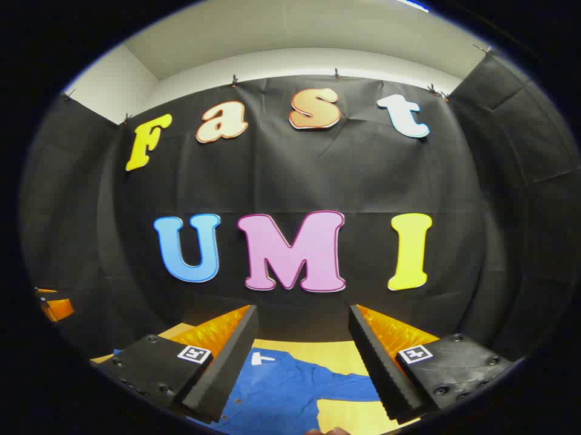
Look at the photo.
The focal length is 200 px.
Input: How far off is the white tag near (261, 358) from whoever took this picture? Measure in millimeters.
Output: 529
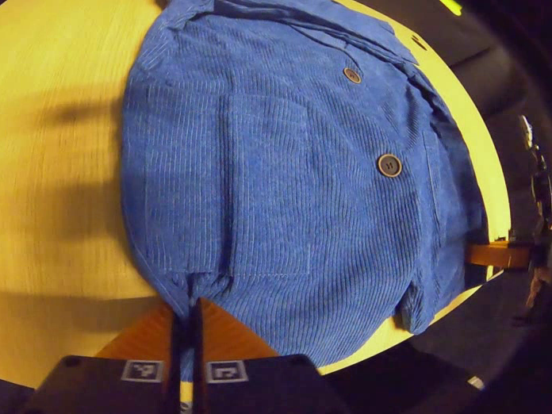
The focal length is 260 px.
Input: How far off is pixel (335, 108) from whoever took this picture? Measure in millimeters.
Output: 203
